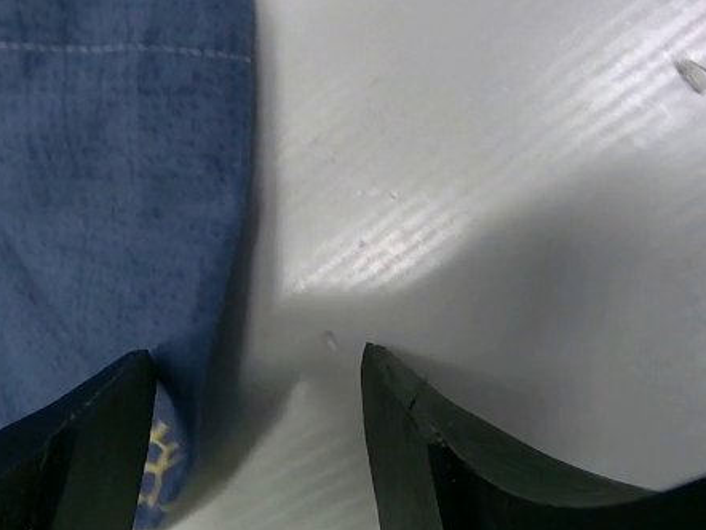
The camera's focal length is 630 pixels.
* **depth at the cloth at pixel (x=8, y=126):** 16 centimeters.
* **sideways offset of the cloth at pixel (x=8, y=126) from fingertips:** Left 6 centimeters.
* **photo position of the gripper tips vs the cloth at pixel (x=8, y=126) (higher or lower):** Lower.
